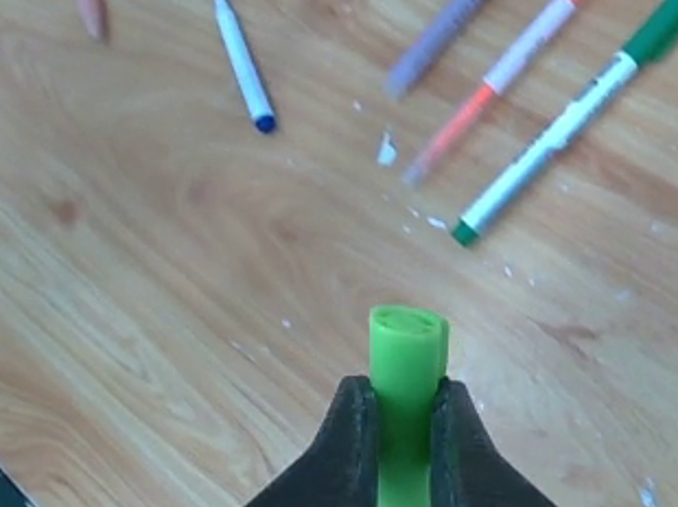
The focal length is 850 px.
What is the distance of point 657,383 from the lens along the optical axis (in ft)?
0.987

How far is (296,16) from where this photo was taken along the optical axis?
416 millimetres

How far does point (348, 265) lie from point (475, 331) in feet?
0.212

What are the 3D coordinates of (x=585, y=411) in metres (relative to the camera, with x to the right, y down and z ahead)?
(0.092, 0.059, 0.309)

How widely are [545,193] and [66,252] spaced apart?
9.43 inches

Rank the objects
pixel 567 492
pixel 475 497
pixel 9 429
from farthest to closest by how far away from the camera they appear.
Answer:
pixel 9 429 > pixel 567 492 > pixel 475 497

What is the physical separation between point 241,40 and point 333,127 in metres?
0.070

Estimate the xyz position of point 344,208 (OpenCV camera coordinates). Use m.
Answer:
(0.003, -0.019, 0.376)

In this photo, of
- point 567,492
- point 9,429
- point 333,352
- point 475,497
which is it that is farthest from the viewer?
point 9,429

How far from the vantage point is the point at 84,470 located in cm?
39.6

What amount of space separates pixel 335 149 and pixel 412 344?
0.262 meters

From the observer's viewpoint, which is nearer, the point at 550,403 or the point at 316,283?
the point at 550,403

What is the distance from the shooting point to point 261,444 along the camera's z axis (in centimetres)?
36.2

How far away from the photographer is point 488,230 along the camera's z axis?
1.130 feet

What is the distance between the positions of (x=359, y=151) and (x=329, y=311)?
0.238ft

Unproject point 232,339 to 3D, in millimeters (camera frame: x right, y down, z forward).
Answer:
(-46, 39, 382)

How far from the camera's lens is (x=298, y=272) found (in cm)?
37.7

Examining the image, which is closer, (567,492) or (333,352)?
(567,492)

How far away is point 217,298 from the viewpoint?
0.391 metres

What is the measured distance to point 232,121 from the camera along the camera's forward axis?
41.4 centimetres

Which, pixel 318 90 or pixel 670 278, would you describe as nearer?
pixel 670 278

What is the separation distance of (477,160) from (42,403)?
9.30 inches

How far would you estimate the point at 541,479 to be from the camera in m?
0.309
